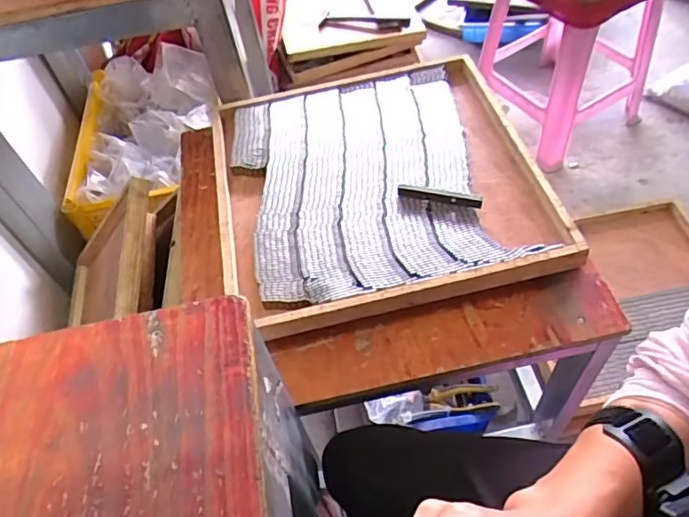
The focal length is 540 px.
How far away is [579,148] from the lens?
140.6cm

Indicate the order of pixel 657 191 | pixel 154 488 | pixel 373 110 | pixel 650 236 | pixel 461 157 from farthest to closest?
pixel 657 191
pixel 650 236
pixel 373 110
pixel 461 157
pixel 154 488

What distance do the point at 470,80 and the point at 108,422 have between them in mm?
672

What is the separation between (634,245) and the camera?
1.110m

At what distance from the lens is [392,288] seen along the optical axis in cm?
59.0

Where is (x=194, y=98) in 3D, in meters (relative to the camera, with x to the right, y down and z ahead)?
(-0.365, -0.391, 1.330)

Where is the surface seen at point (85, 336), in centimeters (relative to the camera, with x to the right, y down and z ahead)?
(-19.1, 5.7, 40.1)

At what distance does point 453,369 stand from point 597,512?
0.988 feet

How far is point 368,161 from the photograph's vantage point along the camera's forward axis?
711mm

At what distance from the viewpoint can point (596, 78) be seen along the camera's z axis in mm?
1584

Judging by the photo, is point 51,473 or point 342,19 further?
point 342,19

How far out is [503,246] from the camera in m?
0.609

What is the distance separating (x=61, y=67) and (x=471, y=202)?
3.775 feet

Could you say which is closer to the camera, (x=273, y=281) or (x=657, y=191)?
(x=273, y=281)

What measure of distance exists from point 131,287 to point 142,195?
14.7cm

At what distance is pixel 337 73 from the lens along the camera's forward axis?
1559 mm

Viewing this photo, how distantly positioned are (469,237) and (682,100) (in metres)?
1.165

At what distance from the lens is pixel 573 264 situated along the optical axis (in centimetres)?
60.3

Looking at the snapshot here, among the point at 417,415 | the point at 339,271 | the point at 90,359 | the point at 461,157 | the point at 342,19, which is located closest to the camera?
the point at 90,359

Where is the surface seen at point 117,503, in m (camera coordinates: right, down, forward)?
(-0.136, 0.147, 0.327)

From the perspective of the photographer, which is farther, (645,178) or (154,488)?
(645,178)

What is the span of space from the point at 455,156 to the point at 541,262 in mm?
189

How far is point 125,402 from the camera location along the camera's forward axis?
366 mm
